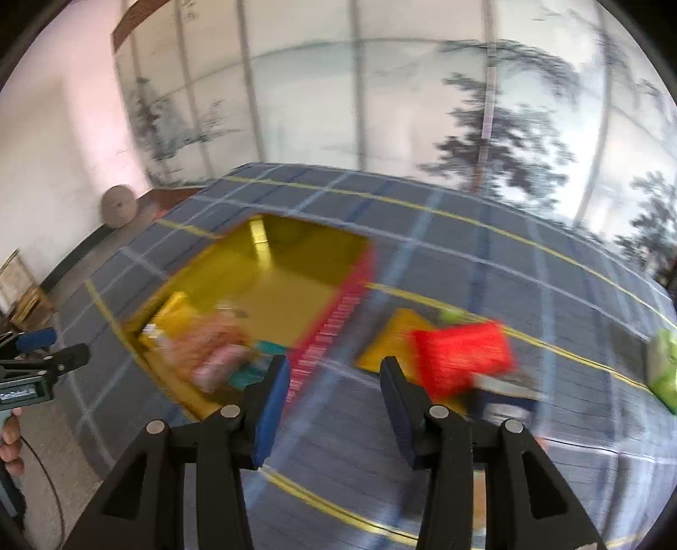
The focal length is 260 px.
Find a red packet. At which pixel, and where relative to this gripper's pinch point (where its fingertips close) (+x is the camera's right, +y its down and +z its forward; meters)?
(461, 356), offset (0.104, 0.015, 0.061)

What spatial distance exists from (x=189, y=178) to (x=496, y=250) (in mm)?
1838

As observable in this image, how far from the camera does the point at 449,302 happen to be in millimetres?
268

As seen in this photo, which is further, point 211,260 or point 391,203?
point 391,203

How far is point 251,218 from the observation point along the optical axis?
327mm

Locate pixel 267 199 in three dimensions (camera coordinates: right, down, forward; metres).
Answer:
(-0.132, -0.186, 0.482)

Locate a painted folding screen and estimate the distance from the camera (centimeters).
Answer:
[381, 105], 78.7 centimeters

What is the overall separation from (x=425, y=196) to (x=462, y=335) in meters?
0.347

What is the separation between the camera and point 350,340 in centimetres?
24.4

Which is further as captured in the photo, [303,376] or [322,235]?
[322,235]

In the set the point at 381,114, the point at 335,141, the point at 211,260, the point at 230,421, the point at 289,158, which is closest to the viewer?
the point at 230,421

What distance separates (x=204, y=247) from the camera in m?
0.376

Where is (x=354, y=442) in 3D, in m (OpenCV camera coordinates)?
(0.016, 0.115, 0.175)

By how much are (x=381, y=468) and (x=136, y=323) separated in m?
0.268

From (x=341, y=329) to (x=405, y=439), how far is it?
18.9 cm

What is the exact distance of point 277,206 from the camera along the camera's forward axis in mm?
451

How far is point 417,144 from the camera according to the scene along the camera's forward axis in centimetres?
83.3

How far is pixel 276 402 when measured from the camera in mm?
83

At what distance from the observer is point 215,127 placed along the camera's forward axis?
1.110 meters
